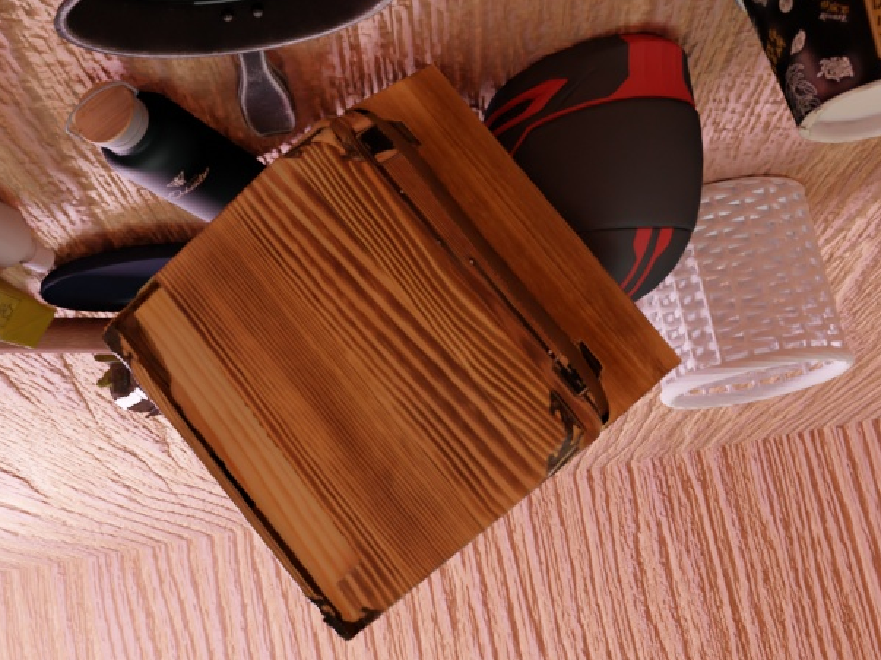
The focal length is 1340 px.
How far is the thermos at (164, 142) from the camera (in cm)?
94.2
